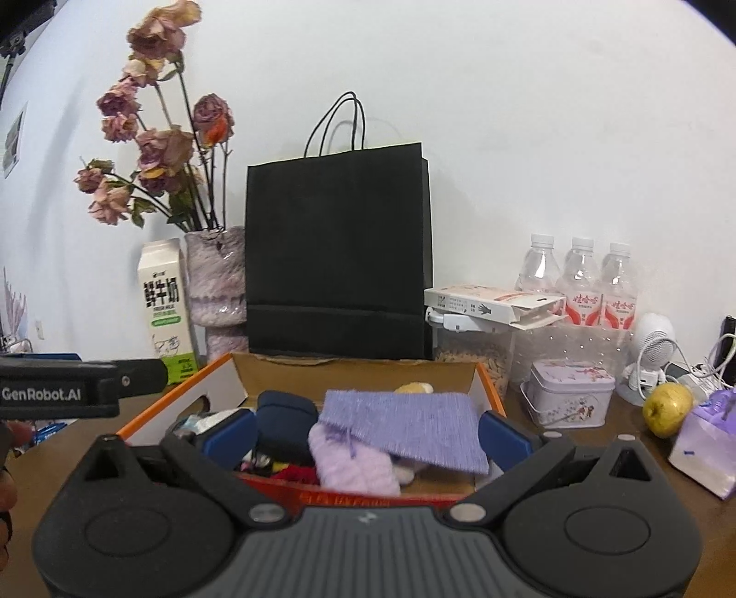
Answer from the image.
Query: In this picture, how far from the camera is the spot at pixel <170, 448>? [mm]
Result: ~75 mm
Query: Depth to the spot at pixel <179, 92>, please. [mm]
Result: ~513 mm
Query: How much distance separates the camera from the spot at pixel <103, 346>? [mm]
Result: ~806 mm
Query: What is the true 3D distance from the spot at pixel <179, 92> to the spot at pixel <108, 357>? [mm]
Result: ~761 mm
Query: The spot at pixel <615, 315> is how far from the camera? [mm]
Result: ~381 mm
Query: camera to the spot at pixel <108, 357> distance pls
[mm]
Result: ~812 mm
